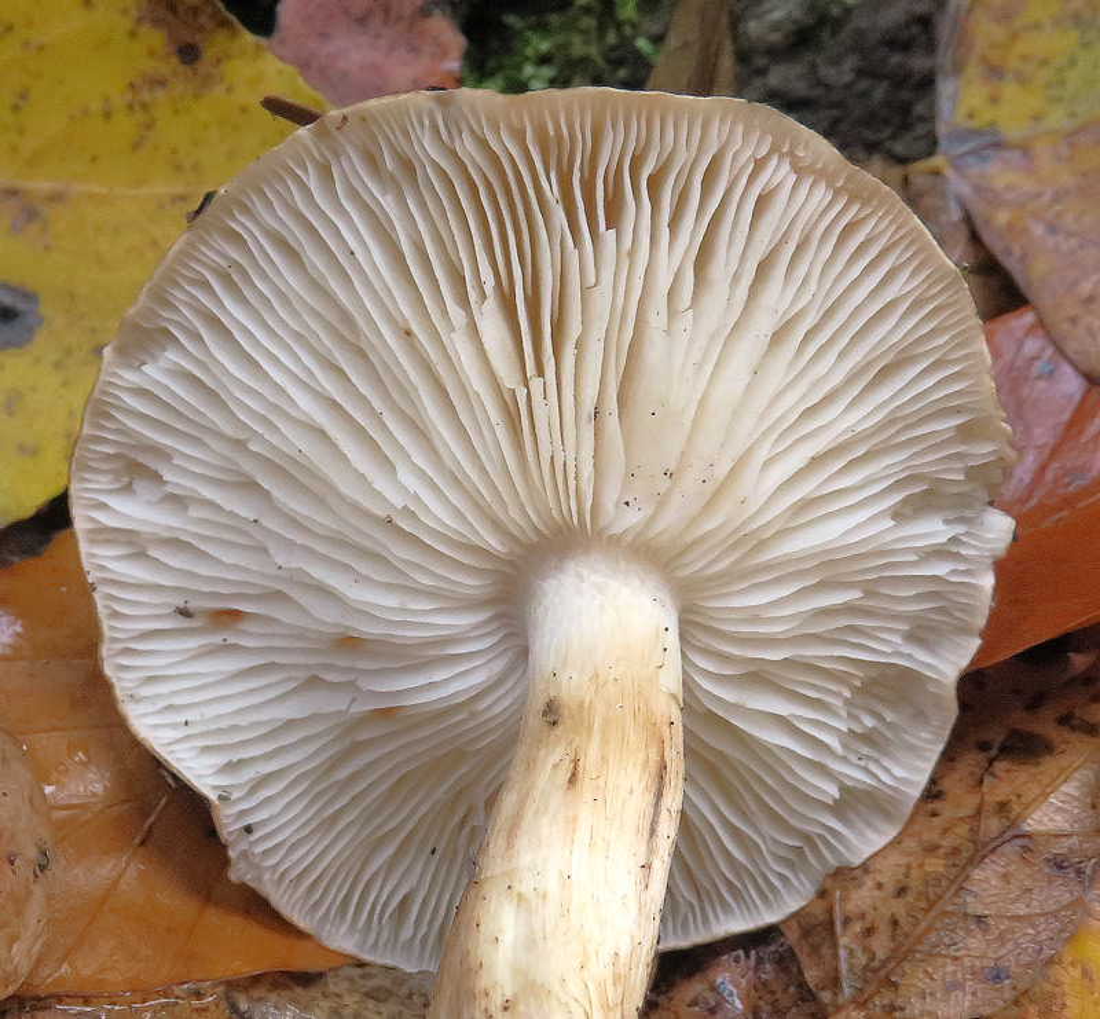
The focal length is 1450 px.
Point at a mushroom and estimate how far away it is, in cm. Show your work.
Pixel: (546, 530)
Edge pixels: (216, 818), (904, 213)
Span in the image = √((904 - 216)² + (818 - 213)²) = 916 px
True span ≈ 6.8 cm
Distance from the camera = focal length × true span / span in the image = 1450 × 6.8 / 916 = 10.8 cm
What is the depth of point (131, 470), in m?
0.11
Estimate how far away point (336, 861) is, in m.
0.12
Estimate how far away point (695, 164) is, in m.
0.10
